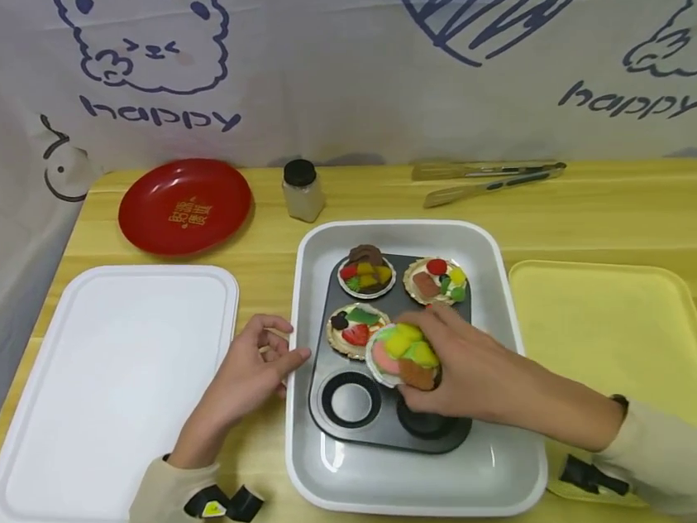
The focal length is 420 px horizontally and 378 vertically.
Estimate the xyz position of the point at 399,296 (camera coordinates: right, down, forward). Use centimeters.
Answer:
(6.4, 4.8, 52.7)

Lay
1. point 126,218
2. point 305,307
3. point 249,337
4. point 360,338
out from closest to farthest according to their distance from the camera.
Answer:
point 249,337 < point 360,338 < point 305,307 < point 126,218

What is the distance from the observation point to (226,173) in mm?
640

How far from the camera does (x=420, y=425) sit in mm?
491

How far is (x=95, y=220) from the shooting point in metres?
0.638

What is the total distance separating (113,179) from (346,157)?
395 millimetres

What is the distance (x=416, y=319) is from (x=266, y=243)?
1.068 ft

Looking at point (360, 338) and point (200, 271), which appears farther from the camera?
point (200, 271)

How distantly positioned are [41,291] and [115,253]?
137 millimetres

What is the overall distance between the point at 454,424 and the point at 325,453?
0.145 metres

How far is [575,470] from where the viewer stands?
1.184 feet

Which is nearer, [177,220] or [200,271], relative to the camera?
[200,271]

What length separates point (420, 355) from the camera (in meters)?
0.392

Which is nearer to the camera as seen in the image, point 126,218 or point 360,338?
point 360,338

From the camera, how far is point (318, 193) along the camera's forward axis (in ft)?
2.044

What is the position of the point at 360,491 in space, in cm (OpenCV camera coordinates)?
(1.2, 26.5, 43.4)

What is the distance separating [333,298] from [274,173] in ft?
0.900

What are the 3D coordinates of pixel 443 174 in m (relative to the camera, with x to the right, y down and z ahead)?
(0.145, -0.148, 0.645)

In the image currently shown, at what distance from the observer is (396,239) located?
58.0 cm

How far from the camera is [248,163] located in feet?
2.199

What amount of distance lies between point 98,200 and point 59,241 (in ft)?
0.305

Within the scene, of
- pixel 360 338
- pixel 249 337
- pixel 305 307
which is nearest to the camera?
pixel 249 337

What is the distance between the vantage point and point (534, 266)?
1.909 ft
